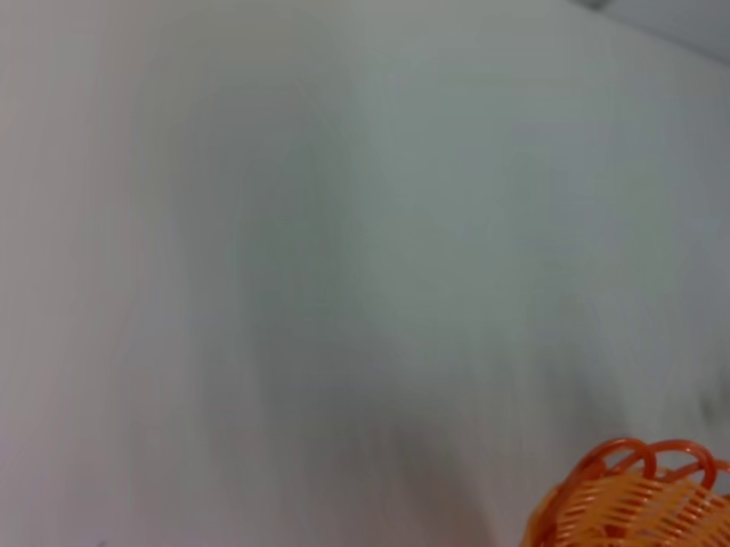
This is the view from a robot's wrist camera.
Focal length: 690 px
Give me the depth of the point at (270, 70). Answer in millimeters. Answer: 282
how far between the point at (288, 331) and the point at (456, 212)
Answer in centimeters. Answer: 11.4
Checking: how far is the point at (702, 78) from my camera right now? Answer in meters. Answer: 0.537
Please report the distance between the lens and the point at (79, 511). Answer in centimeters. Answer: 19.6
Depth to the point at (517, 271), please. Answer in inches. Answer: 13.4
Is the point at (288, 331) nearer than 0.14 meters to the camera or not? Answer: No
